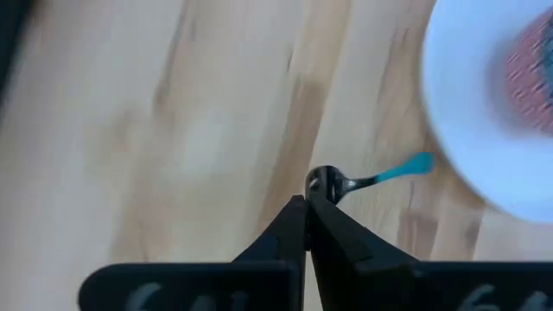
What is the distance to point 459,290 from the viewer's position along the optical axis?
0.117 feet

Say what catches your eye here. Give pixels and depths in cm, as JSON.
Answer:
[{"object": "fork", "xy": [370, 180], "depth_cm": 24.2}]

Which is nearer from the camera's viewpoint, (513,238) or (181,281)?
(181,281)

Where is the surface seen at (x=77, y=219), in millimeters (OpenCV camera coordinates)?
(-147, 45, 202)

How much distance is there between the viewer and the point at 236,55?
0.738 feet

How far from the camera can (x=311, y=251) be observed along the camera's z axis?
0.311 feet

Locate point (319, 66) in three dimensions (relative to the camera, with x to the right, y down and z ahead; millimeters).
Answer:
(34, -78, 237)

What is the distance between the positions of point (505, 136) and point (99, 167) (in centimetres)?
35.4

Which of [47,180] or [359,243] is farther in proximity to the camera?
[47,180]

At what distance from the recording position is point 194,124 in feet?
0.72

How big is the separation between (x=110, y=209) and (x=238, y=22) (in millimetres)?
176

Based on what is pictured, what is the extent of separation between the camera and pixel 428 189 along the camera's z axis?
251mm

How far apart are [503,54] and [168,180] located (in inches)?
12.82

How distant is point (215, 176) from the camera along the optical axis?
0.722ft

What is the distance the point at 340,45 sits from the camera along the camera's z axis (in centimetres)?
24.0

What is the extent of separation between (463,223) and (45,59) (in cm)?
36.9

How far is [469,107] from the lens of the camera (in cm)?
25.7

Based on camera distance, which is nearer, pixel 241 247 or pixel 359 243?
pixel 359 243
